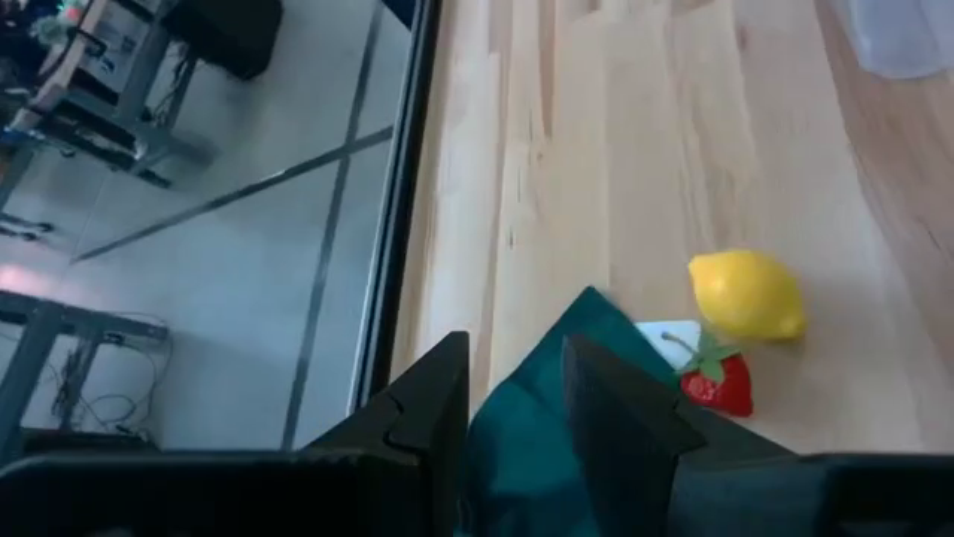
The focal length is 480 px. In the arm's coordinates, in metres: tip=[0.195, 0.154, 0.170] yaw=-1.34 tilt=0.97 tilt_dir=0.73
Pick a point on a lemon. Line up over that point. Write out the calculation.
Lemon: at (746, 293)
Going straight down, the gripper lands at: (714, 442)
Error right in the picture ~ 0.034 m
Error up in the picture ~ 0.063 m
Picture right, in the arm's axes = (cos(yaw), sin(yaw)) = (cos(-1.34), sin(-1.34)) = (0.229, -0.973)
Picture up, in the arm's axes = (-sin(yaw), cos(yaw)) = (0.973, 0.229)
Move = error right * picture right + error up * picture up = 0.034 * (0.229, -0.973) + 0.063 * (0.973, 0.229) = (0.069, -0.019) m
Goal = tip + move = (0.195, 0.154) + (0.069, -0.019) = (0.264, 0.135) m
Length of the move = sqrt(0.069**2 + (-0.019)**2) = 0.072 m
Already lined up (within 0.02 m)? 0.072 >= 0.02, so no
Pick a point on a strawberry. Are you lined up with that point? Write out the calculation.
Strawberry: at (720, 384)
Going straight down, the gripper lands at: (714, 442)
Error right in the picture ~ 0.012 m
Error up in the picture ~ 0.025 m
Picture right, in the arm's axes = (cos(yaw), sin(yaw)) = (cos(-1.34), sin(-1.34)) = (0.229, -0.973)
Picture up, in the arm's axes = (-sin(yaw), cos(yaw)) = (0.973, 0.229)
Move = error right * picture right + error up * picture up = 0.012 * (0.229, -0.973) + 0.025 * (0.973, 0.229) = (0.027, -0.006) m
Goal = tip + move = (0.195, 0.154) + (0.027, -0.006) = (0.222, 0.148) m
Length of the move = sqrt(0.027**2 + (-0.006)**2) = 0.028 m
Lined up (within 0.02 m)? 0.028 >= 0.02, so no
